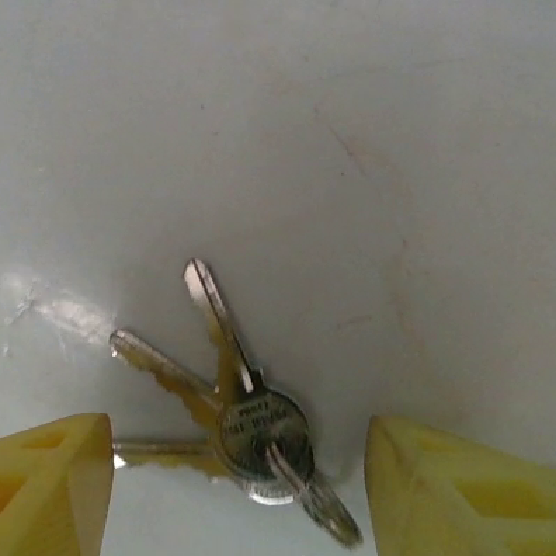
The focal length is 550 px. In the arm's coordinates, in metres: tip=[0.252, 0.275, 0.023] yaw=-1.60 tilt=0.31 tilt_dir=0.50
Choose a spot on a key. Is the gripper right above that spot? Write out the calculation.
Key: at (235, 391)
Going straight down, the gripper lands at: (240, 437)
Error right in the image: about -0.001 m
Error up in the image: about 0.007 m
Image right, in the arm's axes = (cos(yaw), sin(yaw)) = (cos(-1.60), sin(-1.60)) = (-0.029, -1.000)
Image up, in the arm's axes = (-sin(yaw), cos(yaw)) = (1.000, -0.029)
Move = error right * image right + error up * image up = -0.001 * (-0.029, -1.000) + 0.007 * (1.000, -0.029) = (0.007, 0.001) m
Target = tip + move = (0.252, 0.275) + (0.007, 0.001) = (0.259, 0.276) m
Distance to move = sqrt(0.007^2 + 0.001^2) = 0.007 m
Lined up (within 0.02 m)? 0.007 < 0.02, so yes
